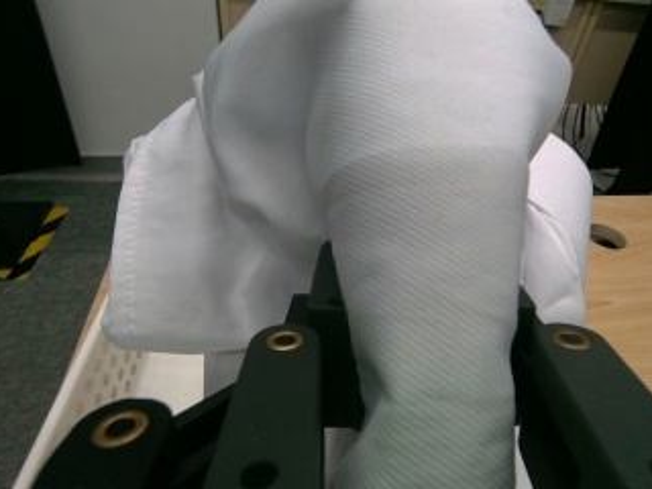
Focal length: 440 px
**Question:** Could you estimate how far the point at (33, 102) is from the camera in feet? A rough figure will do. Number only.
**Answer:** 4

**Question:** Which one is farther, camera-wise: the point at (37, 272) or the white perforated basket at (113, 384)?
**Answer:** point at (37, 272)

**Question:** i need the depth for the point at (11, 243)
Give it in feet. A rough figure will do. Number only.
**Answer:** 4

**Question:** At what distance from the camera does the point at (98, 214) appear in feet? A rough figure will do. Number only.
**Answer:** 5

